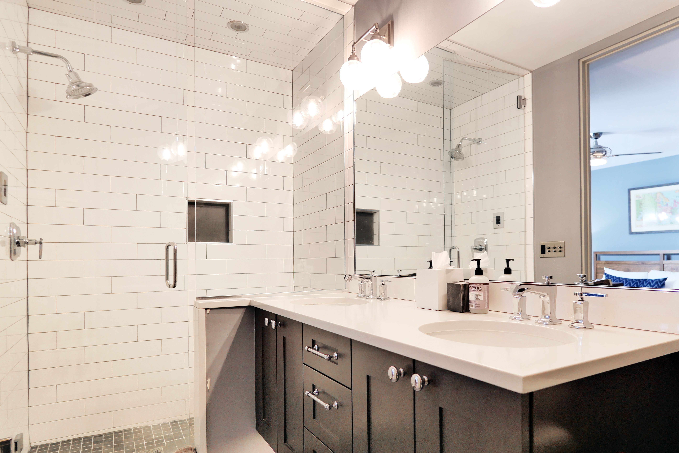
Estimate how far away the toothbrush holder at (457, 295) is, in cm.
124.7
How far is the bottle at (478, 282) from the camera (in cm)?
119.9
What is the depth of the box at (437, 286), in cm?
130.8
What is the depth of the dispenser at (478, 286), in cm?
119.9
